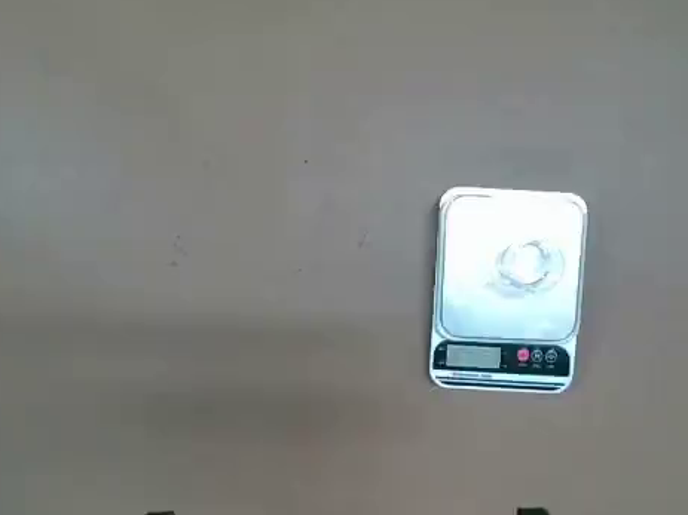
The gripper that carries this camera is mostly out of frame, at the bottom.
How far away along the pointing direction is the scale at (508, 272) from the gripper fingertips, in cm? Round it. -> That'd be 42 centimetres.
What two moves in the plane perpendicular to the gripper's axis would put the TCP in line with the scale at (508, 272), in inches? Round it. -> The gripper should go 5 inches to the right and 2 inches up.
